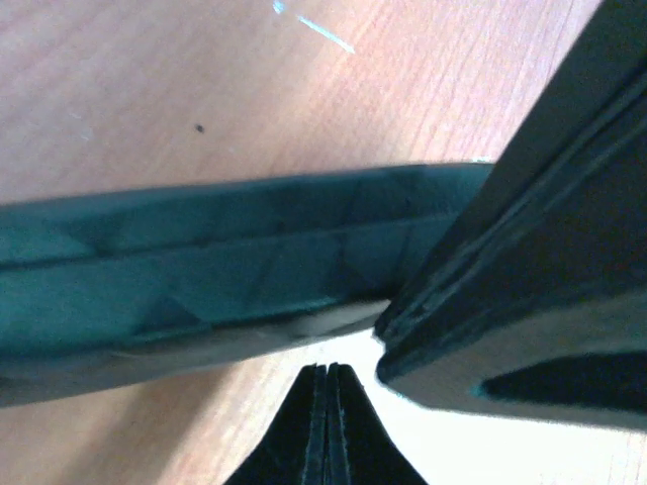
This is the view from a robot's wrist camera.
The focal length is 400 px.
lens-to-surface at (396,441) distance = 133 millimetres
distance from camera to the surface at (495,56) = 182 millimetres
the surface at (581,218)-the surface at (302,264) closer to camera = the surface at (581,218)
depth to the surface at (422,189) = 77 millimetres
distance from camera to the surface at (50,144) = 105 millimetres
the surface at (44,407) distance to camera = 96 millimetres
